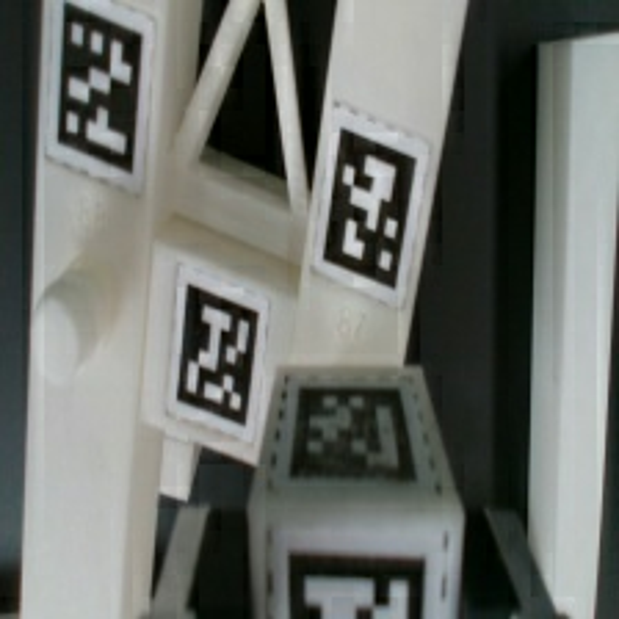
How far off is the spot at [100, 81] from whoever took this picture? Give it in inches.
4.5 inches
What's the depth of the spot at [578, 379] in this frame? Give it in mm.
192 millimetres
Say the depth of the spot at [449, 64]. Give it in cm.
11.1 centimetres
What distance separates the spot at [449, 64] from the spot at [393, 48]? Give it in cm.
1.4 centimetres
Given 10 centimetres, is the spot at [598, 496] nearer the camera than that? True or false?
false
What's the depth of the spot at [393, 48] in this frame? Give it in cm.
11.1 centimetres
